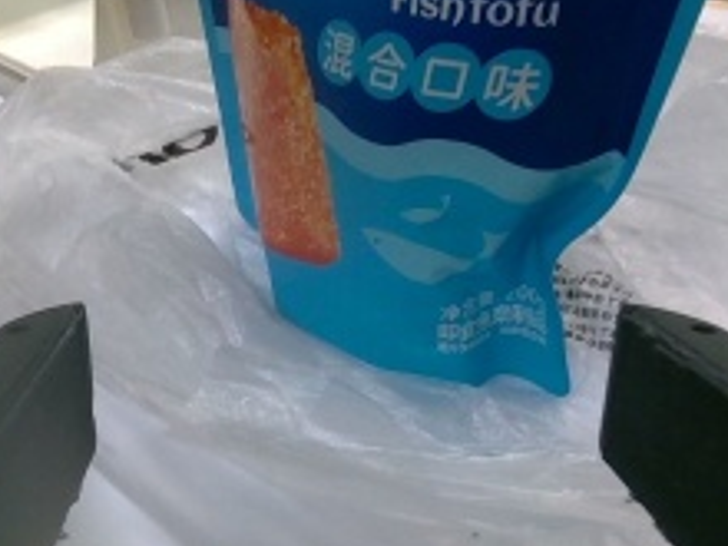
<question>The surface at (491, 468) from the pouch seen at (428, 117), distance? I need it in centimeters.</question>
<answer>Around 9.6cm.</answer>
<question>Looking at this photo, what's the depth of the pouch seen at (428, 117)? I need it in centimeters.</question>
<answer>Around 17.7cm.</answer>
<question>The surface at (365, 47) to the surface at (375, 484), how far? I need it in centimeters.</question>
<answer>Around 11.4cm.</answer>
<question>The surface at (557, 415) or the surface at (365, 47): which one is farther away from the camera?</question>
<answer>The surface at (557, 415).</answer>
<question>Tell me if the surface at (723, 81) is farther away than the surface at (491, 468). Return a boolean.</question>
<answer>True</answer>
